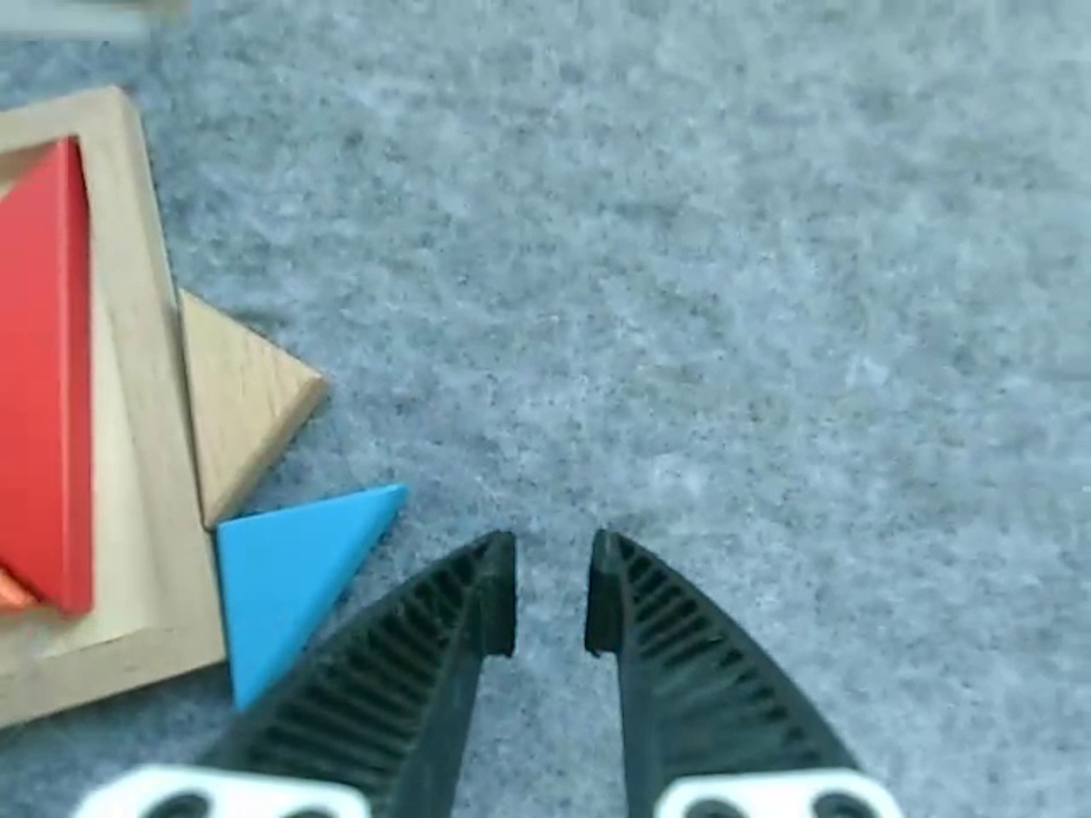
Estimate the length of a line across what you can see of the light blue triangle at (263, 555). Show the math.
True span ≈ 2.5 cm
Endpoints: (219, 523), (331, 604)
Span in the image = √((331 − 219)² + (604 − 523)²) = 138 px
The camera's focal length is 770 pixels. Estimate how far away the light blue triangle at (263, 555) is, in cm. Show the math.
Depth = focal length × true span / span in the image = 770 × 2.5 / 138 = 13.9 cm
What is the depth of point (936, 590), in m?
0.143
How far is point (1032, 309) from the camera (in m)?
0.157
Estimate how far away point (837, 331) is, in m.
0.156
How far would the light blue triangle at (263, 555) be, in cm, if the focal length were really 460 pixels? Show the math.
Depth = focal length × true span / span in the image = 460 × 2.5 / 138 = 8.3 cm
